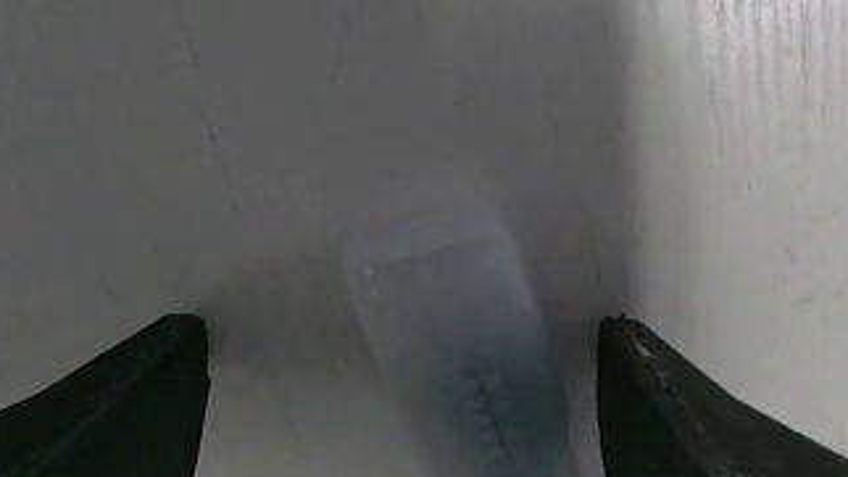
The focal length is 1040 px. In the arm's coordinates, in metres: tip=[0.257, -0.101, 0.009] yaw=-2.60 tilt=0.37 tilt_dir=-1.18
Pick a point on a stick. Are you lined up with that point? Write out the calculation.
Stick: pixel (491, 473)
Going straight down, the gripper lands at: (396, 337)
Error right in the image ≈ 0.013 m
Error up in the image ≈ -0.015 m
Image right, in the arm's axes = (cos(yaw), sin(yaw)) = (cos(-2.60), sin(-2.60)) = (-0.857, -0.516)
Image up, in the arm's axes = (-sin(yaw), cos(yaw)) = (0.516, -0.857)
Move = error right · image right + error up · image up = 0.013 · (-0.857, -0.516) + (-0.015) · (0.516, -0.857) = (-0.019, 0.006) m
Goal = tip + move = (0.257, -0.101) + (-0.019, 0.006) = (0.238, -0.095) m
Length of the move = √((-0.019)² + 0.006²) = 0.01992 m
Lined up (within 0.02 m)? 0.01992 < 0.02, so yes
